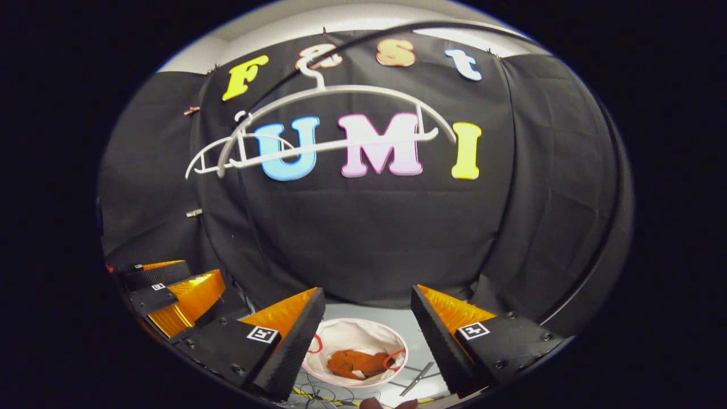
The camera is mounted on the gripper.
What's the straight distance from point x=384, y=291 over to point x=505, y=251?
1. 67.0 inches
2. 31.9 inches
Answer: 2
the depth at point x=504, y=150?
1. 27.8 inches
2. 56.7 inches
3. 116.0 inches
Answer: 1
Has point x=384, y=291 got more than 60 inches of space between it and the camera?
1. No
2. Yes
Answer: 1
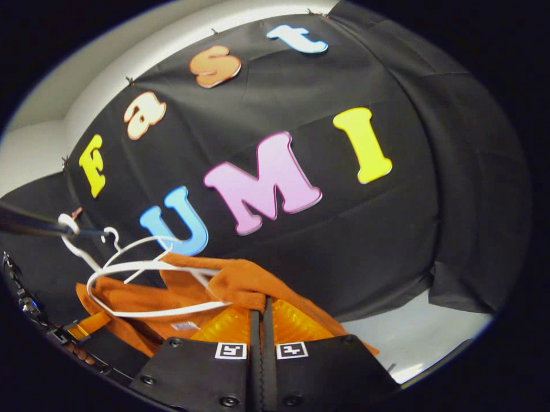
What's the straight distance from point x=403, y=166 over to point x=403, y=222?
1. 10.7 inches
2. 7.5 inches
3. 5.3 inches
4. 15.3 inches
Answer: 1
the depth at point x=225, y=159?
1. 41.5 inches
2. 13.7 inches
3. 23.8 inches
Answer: 3
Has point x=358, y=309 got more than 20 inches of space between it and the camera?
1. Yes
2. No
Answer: 1
